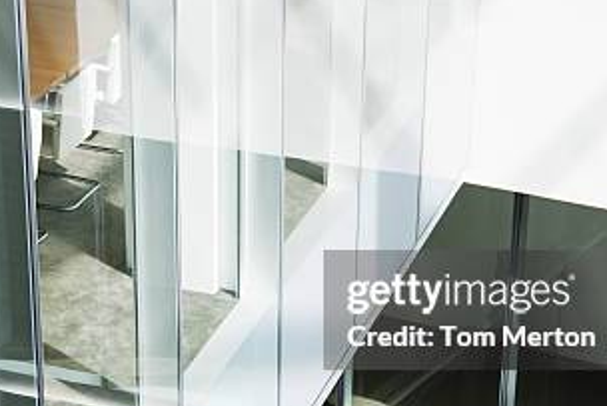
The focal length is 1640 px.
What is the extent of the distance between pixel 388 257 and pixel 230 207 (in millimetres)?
2193

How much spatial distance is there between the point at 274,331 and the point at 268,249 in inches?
15.1

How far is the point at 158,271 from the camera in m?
5.79

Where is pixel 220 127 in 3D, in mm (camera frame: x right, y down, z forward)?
(-317, -291, 6293)

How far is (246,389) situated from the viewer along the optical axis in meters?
6.77

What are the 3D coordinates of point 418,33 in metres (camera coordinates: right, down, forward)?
(0.60, -0.89, 8.62)

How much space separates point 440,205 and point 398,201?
948mm

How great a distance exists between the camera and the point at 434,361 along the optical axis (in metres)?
12.4

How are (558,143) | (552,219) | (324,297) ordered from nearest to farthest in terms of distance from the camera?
(324,297)
(558,143)
(552,219)

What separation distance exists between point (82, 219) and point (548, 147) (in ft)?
16.5

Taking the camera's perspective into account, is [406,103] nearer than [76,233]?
No

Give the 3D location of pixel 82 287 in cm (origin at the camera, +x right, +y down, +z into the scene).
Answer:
(-72, 27, 532)

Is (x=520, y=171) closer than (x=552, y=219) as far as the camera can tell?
Yes

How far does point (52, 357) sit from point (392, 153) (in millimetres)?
3658

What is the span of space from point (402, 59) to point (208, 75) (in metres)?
2.53

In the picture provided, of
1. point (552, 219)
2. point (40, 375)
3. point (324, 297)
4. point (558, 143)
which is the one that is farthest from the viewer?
point (552, 219)

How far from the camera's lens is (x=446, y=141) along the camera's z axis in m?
9.53

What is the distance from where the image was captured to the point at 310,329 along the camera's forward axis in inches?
295

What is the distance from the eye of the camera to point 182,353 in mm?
6105

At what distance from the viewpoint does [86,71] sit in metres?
5.06

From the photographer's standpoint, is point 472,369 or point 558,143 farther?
point 472,369

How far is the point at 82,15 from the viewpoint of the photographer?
4.97m

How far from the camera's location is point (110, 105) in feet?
17.4
